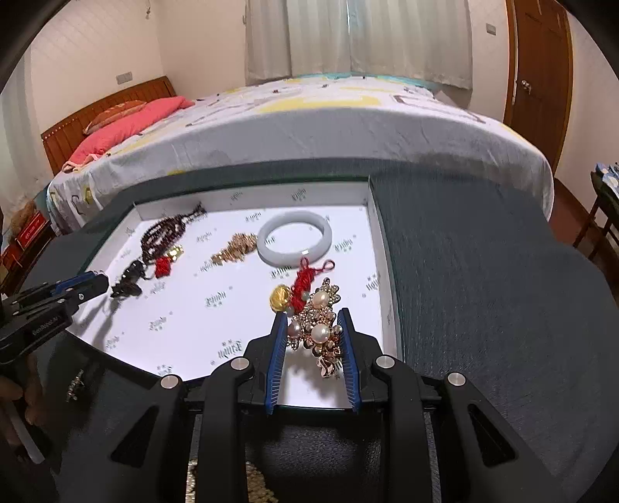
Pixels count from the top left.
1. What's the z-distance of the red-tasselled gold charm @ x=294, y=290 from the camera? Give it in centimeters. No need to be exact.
17cm
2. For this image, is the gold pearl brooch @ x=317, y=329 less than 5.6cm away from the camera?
No
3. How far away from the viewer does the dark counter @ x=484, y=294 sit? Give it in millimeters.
160mm
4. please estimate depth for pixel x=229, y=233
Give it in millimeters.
236mm
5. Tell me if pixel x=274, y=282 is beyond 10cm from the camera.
Yes
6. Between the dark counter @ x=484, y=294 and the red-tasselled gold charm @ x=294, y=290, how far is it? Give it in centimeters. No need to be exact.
16cm
